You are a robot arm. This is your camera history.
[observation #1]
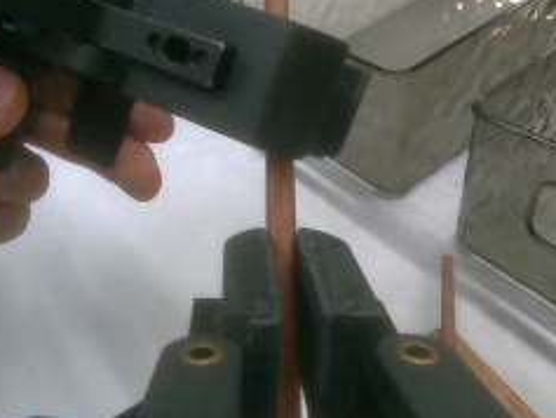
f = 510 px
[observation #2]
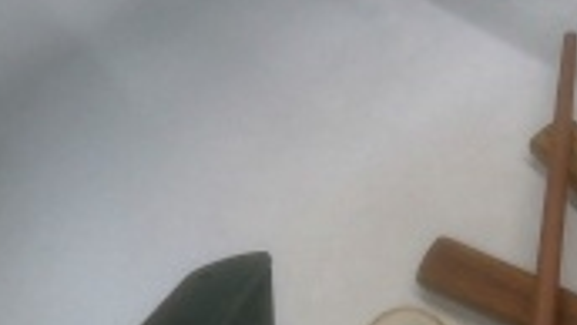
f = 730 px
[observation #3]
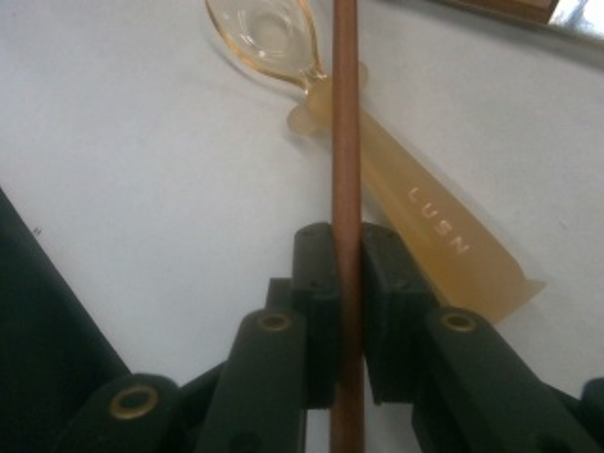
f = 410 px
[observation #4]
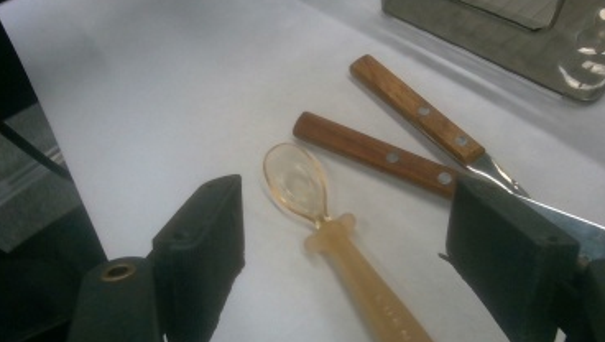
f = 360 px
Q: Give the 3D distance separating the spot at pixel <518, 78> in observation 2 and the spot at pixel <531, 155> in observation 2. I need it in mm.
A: 38mm
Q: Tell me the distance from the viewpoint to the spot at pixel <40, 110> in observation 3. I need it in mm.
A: 151mm
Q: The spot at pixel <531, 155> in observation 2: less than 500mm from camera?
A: yes
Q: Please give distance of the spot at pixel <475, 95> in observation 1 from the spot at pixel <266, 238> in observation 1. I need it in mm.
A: 217mm
